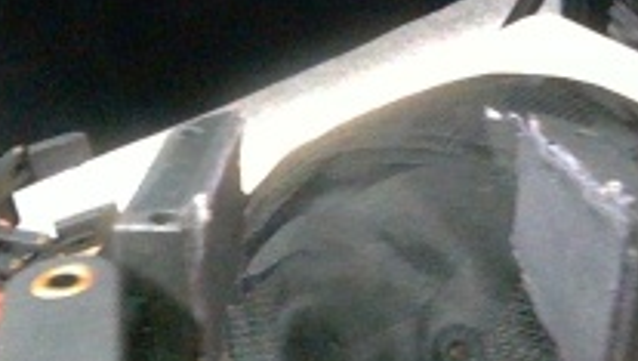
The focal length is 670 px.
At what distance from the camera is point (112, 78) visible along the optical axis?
121.3cm

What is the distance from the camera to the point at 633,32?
5.473ft

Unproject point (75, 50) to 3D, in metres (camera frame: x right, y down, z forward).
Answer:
(-0.425, -0.227, 1.153)

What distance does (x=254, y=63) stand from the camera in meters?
1.34

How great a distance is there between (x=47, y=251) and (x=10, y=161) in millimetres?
103

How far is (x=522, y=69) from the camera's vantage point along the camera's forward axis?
0.58 metres

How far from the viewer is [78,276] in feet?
0.24

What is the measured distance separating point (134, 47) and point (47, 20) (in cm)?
15.7

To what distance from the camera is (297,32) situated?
1.36 m

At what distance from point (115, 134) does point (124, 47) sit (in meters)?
0.18

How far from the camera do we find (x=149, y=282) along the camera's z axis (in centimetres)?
7.6

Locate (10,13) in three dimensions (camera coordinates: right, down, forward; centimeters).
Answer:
(-50.3, -27.2, 107.1)

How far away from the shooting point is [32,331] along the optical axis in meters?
0.06

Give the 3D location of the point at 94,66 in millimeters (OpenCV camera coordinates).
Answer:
(-403, -205, 1185)

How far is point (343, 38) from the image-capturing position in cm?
142.8
